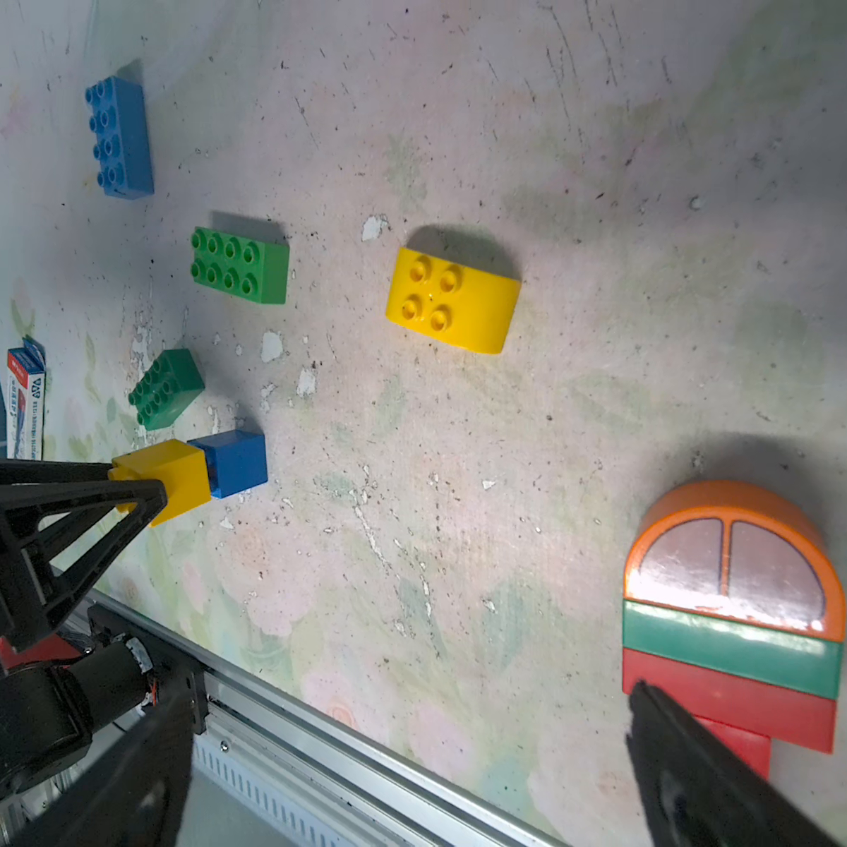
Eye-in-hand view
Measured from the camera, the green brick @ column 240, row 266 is 28.2 cm away.
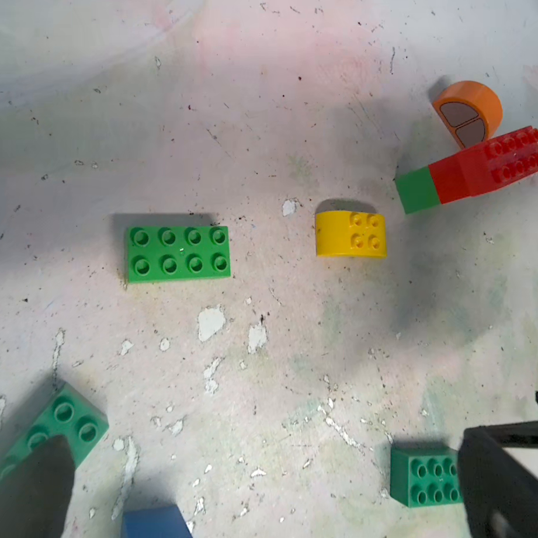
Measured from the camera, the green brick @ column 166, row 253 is 24.0 cm away.
